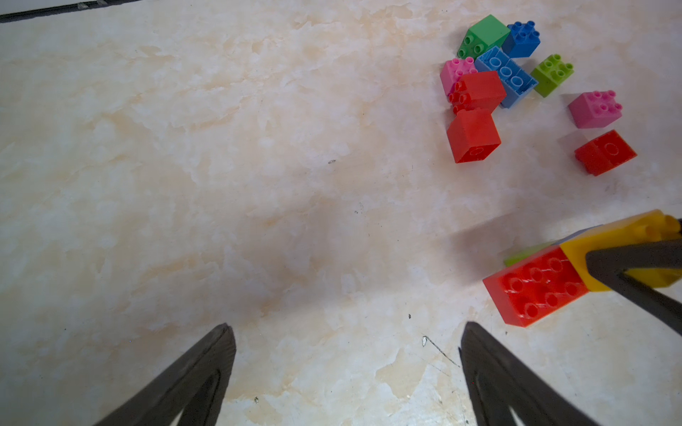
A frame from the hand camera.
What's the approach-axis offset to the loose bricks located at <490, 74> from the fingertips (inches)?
Around 8.8 in to go.
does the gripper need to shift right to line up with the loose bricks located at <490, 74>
yes
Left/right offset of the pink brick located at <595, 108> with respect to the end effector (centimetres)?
Estimate: 27.2 cm to the right.
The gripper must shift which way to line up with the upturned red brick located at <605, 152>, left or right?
Right, I think.
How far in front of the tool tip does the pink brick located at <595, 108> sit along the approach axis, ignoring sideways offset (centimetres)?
21.0 cm in the pointing direction.
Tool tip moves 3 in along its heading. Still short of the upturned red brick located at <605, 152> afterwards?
yes
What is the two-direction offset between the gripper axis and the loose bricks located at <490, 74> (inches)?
Go 6.2 in to the right and 3.5 in up.
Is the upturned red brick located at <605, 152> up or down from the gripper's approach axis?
Move up.
